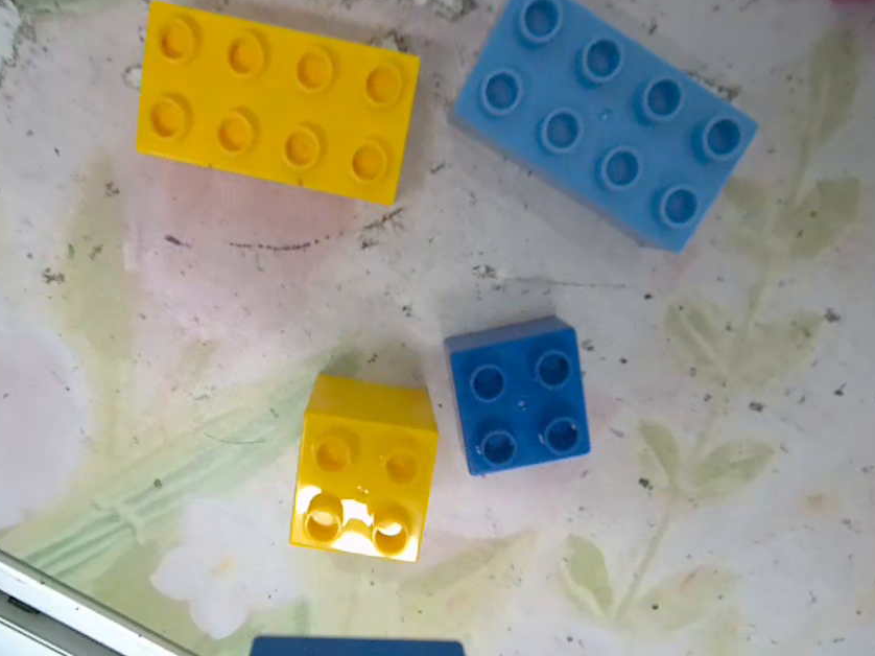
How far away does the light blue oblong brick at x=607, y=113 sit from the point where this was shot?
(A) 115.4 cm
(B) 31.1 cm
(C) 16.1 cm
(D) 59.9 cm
C
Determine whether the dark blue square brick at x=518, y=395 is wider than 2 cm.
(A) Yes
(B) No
A
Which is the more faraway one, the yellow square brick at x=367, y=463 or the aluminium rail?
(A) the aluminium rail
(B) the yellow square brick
A
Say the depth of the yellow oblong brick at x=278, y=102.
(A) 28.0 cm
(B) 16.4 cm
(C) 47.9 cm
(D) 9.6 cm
B
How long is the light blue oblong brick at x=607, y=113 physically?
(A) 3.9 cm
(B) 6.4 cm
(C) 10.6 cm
B
